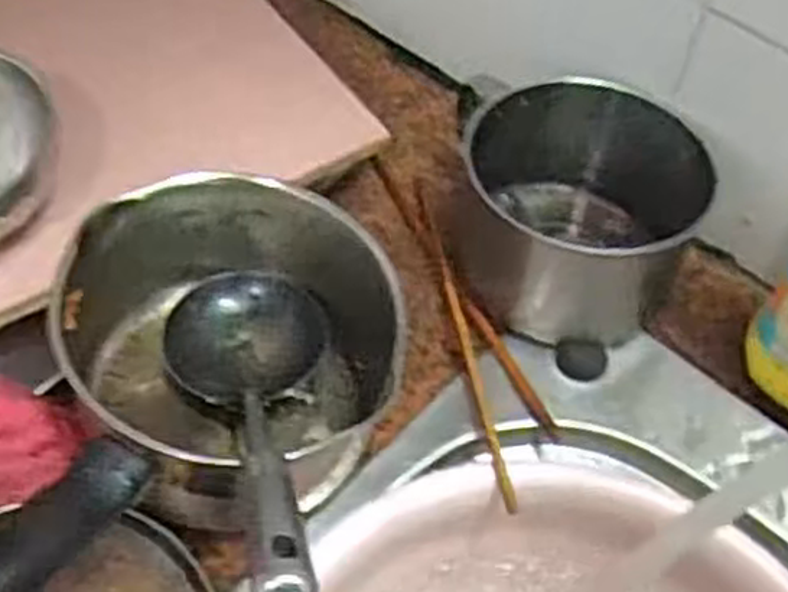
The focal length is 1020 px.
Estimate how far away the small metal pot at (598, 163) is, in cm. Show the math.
Edges: (583, 76), (583, 340)
Actual size ≈ 15.8 cm
Size in the image = 340 − 76 = 264 px
Depth = focal length × actual size / size in the image = 1020 × 15.8 / 264 = 61.0 cm
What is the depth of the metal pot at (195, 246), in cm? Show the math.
Edges: (47, 334), (407, 334)
Actual size ≈ 19.0 cm
Size in the image = 407 − 47 = 360 px
Depth = focal length × actual size / size in the image = 1020 × 19.0 / 360 = 53.8 cm
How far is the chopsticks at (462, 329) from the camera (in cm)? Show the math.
Edges: (380, 156), (516, 510)
Actual size ≈ 23.0 cm
Size in the image = √((516 − 380)² + (510 − 156)²) = 379 px
Depth = focal length × actual size / size in the image = 1020 × 23.0 / 379 = 61.9 cm
